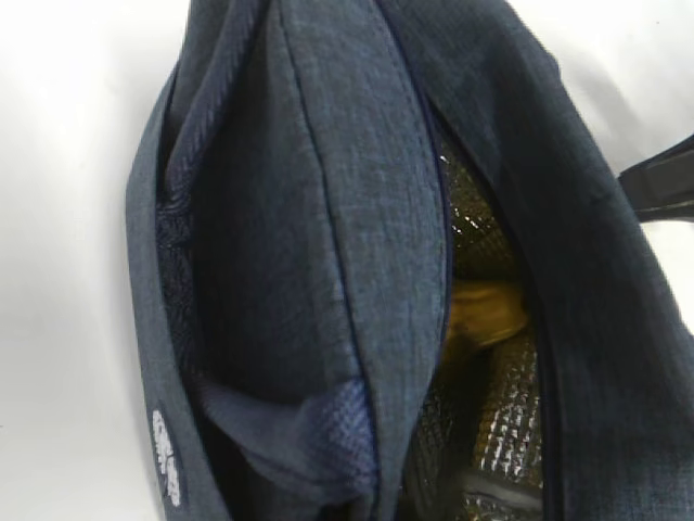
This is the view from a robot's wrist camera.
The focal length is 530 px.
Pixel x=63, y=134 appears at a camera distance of sixteen centimetres.
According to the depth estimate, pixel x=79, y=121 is seventeen centimetres from the camera.
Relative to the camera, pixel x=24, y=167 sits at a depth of sixteen centimetres.
